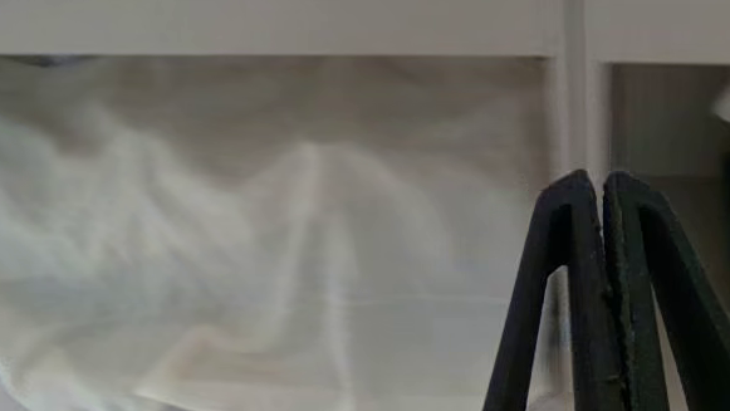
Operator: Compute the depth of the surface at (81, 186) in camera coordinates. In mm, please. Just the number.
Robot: 876
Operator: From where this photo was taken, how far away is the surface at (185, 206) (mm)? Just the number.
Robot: 825
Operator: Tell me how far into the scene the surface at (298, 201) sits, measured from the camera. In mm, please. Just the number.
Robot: 776
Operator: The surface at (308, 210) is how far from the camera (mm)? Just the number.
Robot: 775
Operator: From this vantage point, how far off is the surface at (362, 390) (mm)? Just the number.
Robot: 800
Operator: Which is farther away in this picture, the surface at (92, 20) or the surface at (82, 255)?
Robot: surface at (82, 255)
